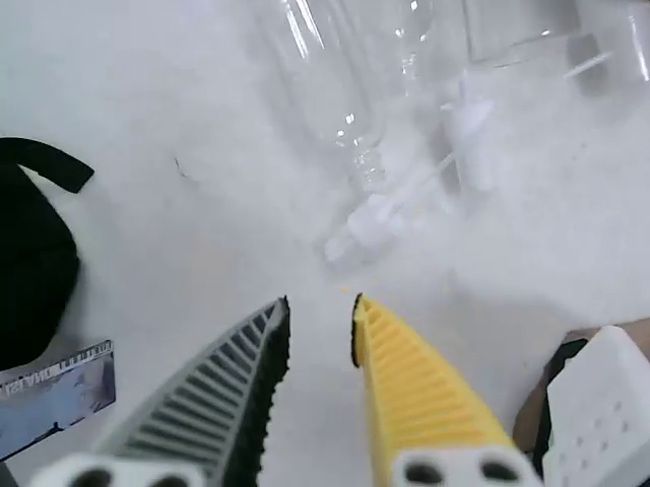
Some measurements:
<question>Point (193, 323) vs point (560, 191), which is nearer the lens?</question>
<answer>point (560, 191)</answer>
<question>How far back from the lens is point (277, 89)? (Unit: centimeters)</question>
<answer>approximately 23.9 centimeters</answer>
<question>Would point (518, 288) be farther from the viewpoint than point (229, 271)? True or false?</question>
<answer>false</answer>
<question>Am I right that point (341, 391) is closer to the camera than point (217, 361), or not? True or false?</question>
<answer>false</answer>
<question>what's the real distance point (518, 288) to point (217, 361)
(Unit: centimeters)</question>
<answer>approximately 15.9 centimeters</answer>
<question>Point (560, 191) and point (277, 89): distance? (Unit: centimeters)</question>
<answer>approximately 14.4 centimeters</answer>
